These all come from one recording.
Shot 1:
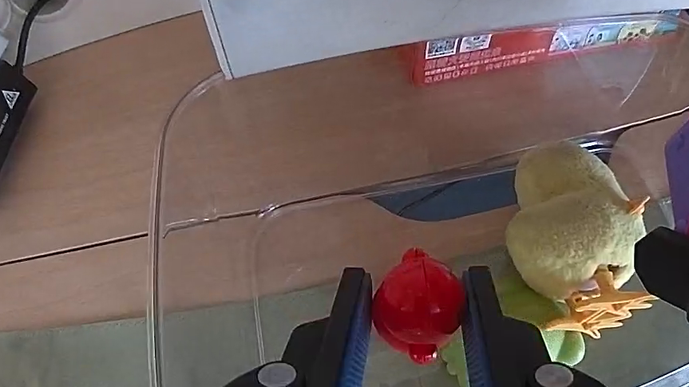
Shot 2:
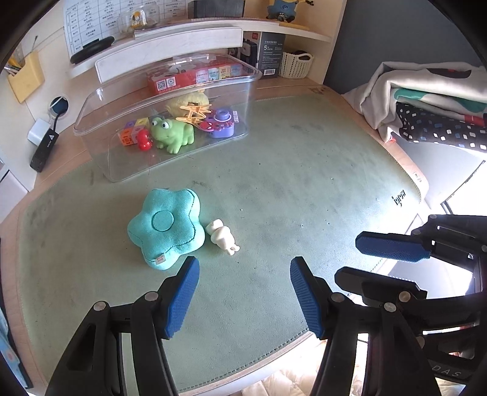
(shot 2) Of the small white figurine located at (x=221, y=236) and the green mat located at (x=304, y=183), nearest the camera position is the small white figurine.
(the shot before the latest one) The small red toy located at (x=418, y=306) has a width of 2.0 centimetres.
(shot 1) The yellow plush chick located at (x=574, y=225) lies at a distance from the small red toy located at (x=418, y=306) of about 10.0 centimetres.
